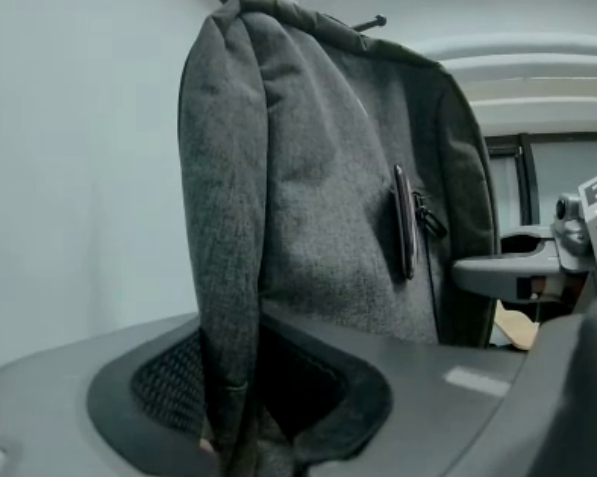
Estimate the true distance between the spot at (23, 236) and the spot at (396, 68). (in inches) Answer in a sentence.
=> The Euclidean distance from the spot at (23, 236) to the spot at (396, 68) measures 33.8 in.
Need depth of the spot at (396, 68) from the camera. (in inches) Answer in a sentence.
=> Along the camera's viewing axis, the spot at (396, 68) is 7.6 in out.
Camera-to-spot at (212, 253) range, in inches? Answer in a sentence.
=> The camera is separated from the spot at (212, 253) by 3.3 in.
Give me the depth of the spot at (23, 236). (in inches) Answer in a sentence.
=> The camera is separated from the spot at (23, 236) by 13.3 in.
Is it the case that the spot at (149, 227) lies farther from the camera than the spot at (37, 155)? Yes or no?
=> yes
